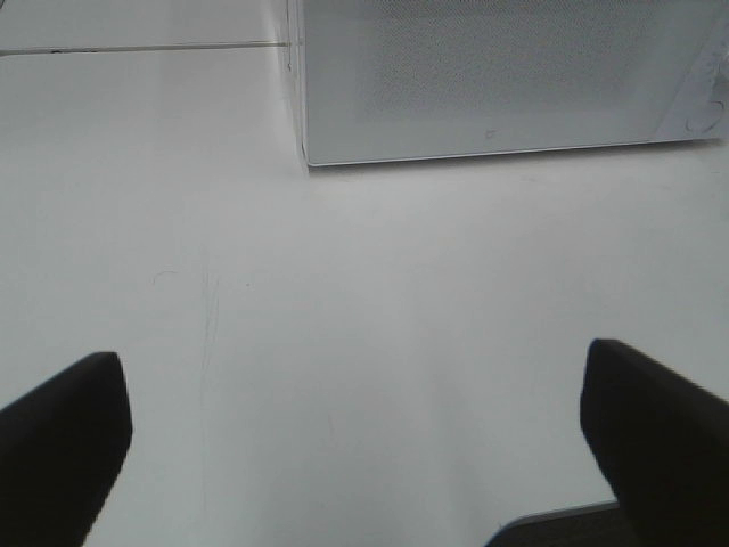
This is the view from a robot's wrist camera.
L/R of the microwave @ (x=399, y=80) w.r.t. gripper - Right
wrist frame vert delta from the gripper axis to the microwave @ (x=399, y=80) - Up: 1.5 in
